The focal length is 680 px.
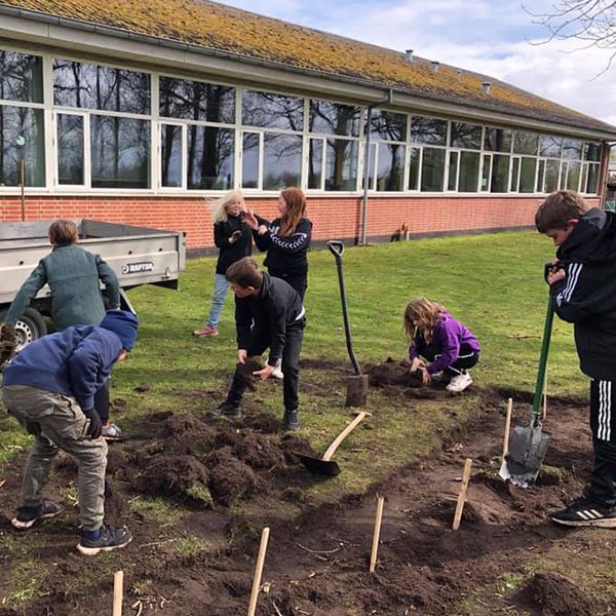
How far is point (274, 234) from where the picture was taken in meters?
6.00

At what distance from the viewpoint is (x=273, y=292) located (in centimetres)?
494

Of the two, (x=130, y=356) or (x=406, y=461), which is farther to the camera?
(x=130, y=356)

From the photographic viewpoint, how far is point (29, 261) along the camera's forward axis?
6227 millimetres

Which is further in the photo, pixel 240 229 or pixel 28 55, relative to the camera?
pixel 28 55

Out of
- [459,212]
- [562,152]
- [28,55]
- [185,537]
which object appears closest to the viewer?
[185,537]

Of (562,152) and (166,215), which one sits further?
(562,152)

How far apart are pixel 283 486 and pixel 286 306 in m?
1.38

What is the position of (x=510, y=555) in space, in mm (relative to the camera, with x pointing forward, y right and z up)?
(3596, 1078, -1318)

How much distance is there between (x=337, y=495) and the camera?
13.9ft

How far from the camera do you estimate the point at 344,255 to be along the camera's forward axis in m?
16.5

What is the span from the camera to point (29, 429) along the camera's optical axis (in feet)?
10.7

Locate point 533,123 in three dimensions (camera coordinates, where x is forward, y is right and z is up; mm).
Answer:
(23734, 7909, 6468)

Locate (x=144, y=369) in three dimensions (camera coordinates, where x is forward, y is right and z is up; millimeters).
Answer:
(6668, -1615, -602)

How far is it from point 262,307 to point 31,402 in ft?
7.00

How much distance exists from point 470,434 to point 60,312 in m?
3.30

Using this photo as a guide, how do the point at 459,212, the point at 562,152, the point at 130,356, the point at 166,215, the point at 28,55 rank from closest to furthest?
the point at 130,356, the point at 28,55, the point at 166,215, the point at 459,212, the point at 562,152

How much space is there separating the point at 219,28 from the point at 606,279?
1428cm

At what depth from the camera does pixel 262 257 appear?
14500 mm

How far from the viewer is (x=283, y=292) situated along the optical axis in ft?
16.7

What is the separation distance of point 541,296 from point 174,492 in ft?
31.9

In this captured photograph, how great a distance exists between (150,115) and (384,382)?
8843mm

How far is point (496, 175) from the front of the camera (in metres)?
24.4
